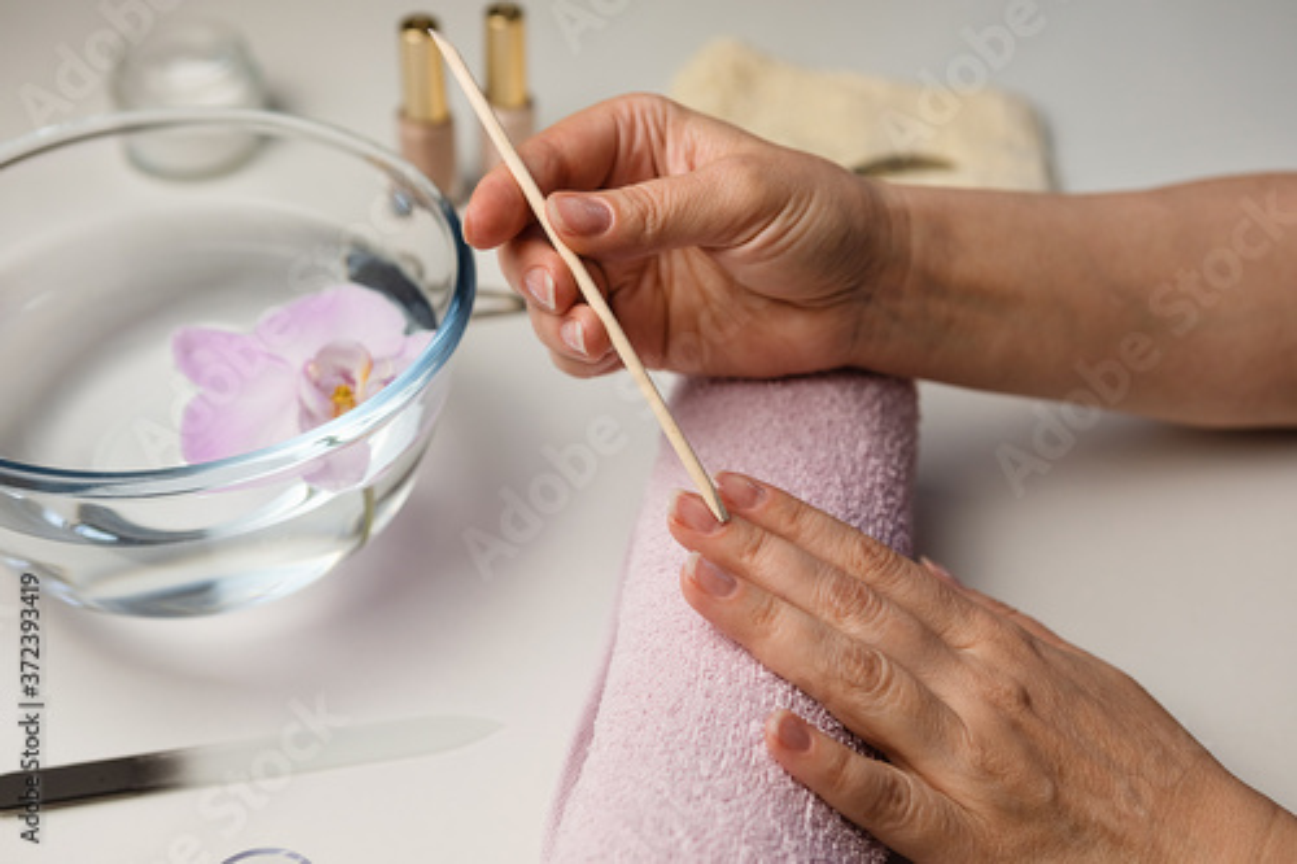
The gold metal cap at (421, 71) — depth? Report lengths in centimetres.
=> 78.4 cm
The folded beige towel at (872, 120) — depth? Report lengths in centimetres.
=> 83.9 cm
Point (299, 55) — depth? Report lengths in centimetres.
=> 89.1 cm
